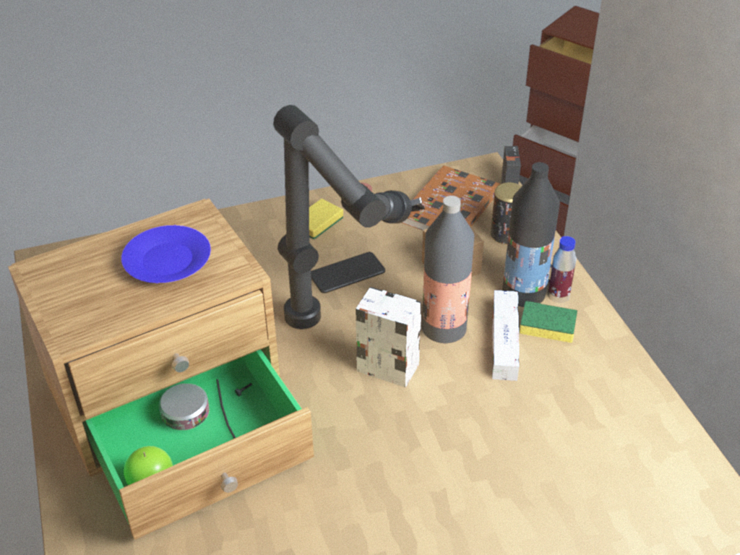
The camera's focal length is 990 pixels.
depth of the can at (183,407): 1.73 m
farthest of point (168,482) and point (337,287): Point (337,287)
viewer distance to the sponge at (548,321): 1.91 m
